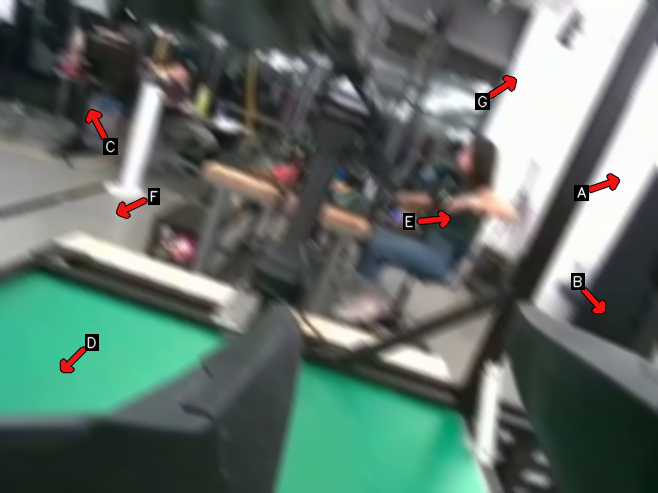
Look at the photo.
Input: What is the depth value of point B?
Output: 294 centimeters from the camera.
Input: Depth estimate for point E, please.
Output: Looks like 237 centimeters.
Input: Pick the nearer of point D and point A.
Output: Point D is in front.
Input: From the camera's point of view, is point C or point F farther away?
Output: Point C is further away.
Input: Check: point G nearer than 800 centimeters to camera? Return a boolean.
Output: true
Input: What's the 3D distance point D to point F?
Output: I'd say 339 centimeters.
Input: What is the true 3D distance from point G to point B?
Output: ~239 centimeters
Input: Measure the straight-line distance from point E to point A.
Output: It comes to 207 centimeters.
